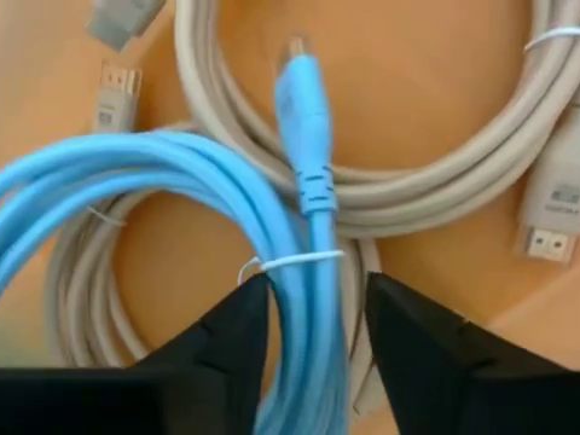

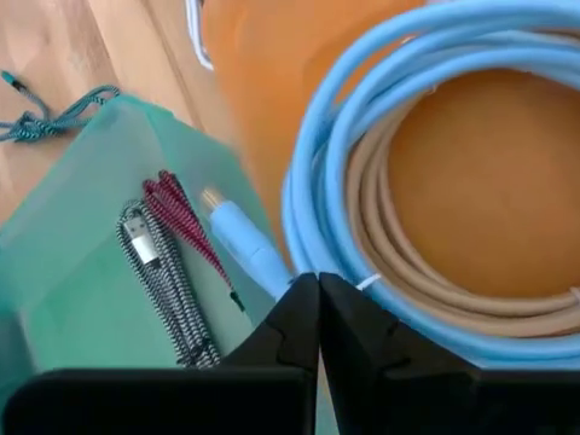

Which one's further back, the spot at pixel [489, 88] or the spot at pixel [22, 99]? That's the spot at pixel [22, 99].
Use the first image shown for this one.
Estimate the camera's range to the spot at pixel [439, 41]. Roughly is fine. 13 cm from the camera.
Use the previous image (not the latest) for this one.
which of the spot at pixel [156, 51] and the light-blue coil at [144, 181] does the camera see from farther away the spot at pixel [156, 51]
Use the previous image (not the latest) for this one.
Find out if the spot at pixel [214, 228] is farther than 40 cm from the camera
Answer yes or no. No
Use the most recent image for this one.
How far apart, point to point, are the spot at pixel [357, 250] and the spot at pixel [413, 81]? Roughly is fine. It comes to 6 cm.
